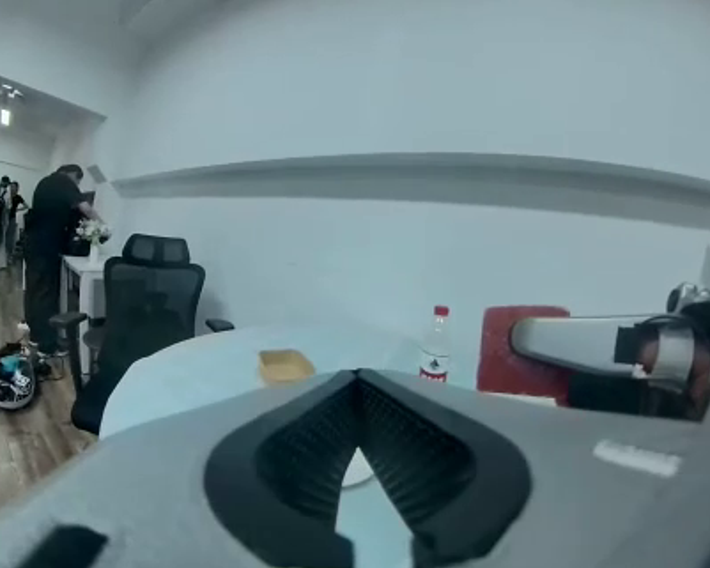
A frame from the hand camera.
(1) Give me the depth of the spot at pixel (344, 30). Reply in plain English.
Solution: It's about 0.99 metres away.
(2) What's the distance from my viewpoint to the spot at pixel (222, 262)? Reply in plain English.
Solution: The camera is 1.51 metres from the spot at pixel (222, 262).
(3) which of the spot at pixel (176, 122) and the spot at pixel (482, 167) does the camera see from farther away
Reply in plain English.
Solution: My answer is the spot at pixel (176, 122).
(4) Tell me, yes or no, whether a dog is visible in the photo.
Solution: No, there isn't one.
(5) which of the black chair located at (147, 298) and the spot at pixel (255, 179) does the camera see from farther away
Reply in plain English.
Solution: The spot at pixel (255, 179) is further.
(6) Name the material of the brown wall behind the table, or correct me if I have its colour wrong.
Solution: The wall is white, not brown.
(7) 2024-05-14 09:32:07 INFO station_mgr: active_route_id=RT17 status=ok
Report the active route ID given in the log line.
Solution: RT17
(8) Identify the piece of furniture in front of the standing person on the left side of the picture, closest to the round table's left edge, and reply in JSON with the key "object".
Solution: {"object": "office chair"}
